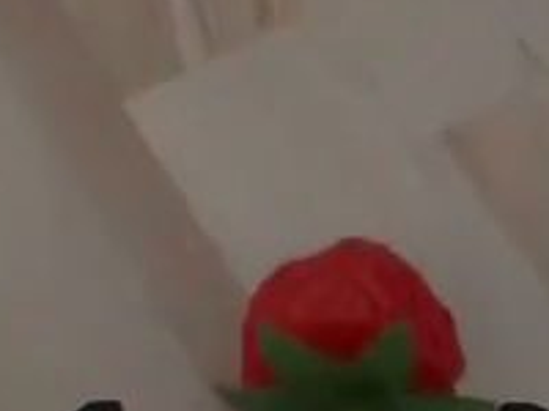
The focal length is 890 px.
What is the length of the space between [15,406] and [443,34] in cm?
10.7

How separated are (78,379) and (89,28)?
0.226 ft

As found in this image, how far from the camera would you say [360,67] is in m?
0.17

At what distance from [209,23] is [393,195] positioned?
1.93 inches

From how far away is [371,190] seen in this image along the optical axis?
0.531ft

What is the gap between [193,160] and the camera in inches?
6.34

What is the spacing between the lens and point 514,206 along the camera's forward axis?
0.16m

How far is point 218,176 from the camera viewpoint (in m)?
0.16

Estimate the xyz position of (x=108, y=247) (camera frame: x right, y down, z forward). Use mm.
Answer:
(-29, 8, 152)

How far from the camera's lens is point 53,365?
0.14 m

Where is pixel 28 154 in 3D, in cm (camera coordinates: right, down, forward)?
(-4.4, -0.9, 15.9)

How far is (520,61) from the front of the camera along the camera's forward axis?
17.7 cm

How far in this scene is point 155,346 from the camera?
145 millimetres

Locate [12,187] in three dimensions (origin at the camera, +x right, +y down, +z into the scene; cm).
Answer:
(-4.6, -0.3, 15.6)

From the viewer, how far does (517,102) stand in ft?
0.57
